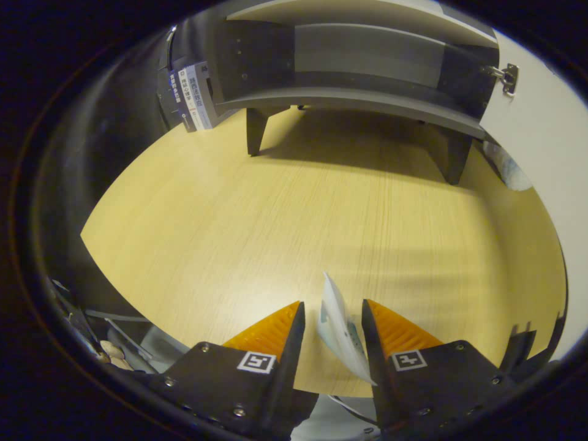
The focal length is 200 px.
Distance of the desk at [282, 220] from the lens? Depth: 231 mm.
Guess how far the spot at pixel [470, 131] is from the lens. 135 mm.
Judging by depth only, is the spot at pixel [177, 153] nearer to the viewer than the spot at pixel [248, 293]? no
